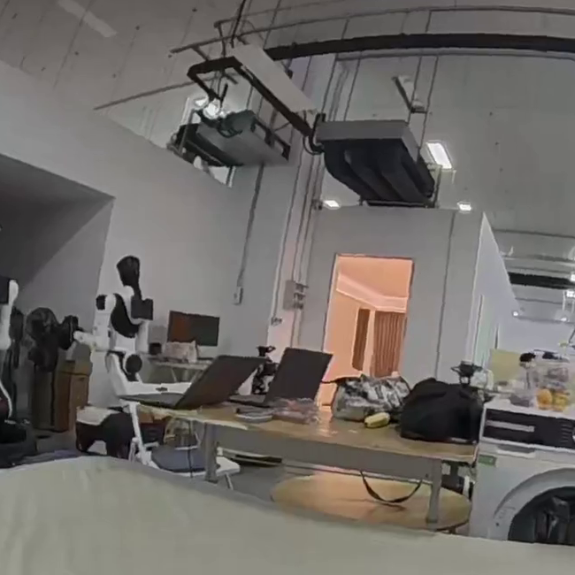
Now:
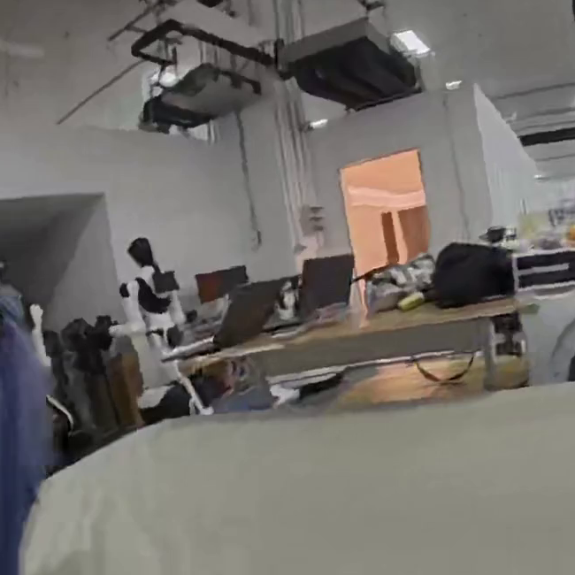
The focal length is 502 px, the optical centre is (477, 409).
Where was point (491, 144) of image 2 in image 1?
[483, 275]
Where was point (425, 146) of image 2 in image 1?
[422, 259]
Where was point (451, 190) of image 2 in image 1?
[434, 307]
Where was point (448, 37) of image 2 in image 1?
[473, 162]
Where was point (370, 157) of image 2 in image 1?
[368, 253]
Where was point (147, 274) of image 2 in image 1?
[127, 294]
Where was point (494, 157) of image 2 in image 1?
[483, 287]
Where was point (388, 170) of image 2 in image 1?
[381, 270]
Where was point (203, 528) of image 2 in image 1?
out of view
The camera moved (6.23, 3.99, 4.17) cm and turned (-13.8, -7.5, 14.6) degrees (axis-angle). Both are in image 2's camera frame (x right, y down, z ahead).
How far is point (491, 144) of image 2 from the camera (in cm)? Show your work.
Match in image 1: (483, 275)
Lens distortion: too large to triangulate
Estimated depth ≈ 613.2 cm
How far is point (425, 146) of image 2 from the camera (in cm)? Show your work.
Match in image 1: (422, 259)
Lens distortion: too large to triangulate
Estimated depth ≈ 575.0 cm
